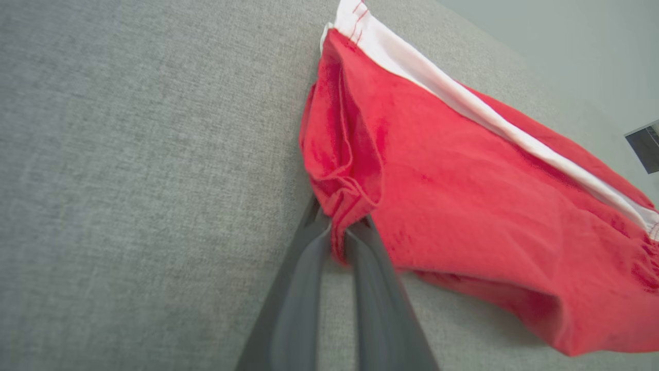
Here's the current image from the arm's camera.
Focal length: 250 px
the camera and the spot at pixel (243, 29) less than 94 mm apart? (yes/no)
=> no
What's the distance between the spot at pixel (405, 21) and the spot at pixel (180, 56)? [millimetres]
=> 192
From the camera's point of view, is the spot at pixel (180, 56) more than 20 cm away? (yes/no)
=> no
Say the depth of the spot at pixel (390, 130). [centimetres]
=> 13.6
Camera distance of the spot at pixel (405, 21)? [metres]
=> 0.221
